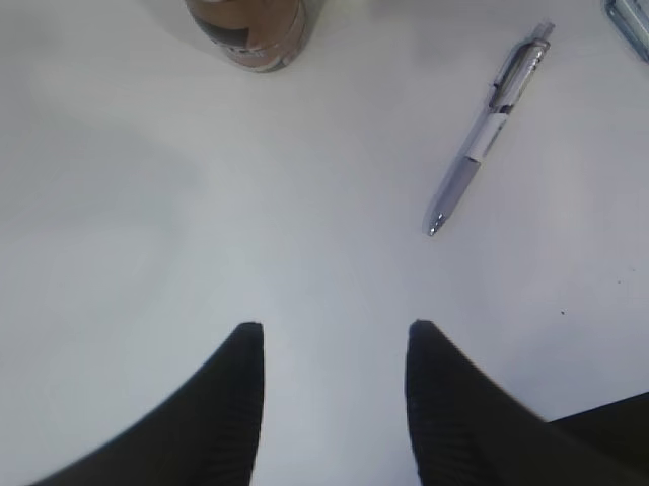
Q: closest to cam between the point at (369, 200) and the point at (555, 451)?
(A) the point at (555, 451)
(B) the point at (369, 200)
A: A
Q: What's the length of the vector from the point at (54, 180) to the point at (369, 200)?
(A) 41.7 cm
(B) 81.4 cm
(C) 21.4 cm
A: C
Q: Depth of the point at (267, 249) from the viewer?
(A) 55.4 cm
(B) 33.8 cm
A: B
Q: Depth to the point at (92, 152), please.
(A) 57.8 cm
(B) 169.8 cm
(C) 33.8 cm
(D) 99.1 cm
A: C
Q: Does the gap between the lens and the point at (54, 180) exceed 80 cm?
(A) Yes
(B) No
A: B
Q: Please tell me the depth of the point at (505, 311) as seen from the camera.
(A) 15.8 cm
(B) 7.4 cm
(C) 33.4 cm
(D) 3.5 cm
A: C
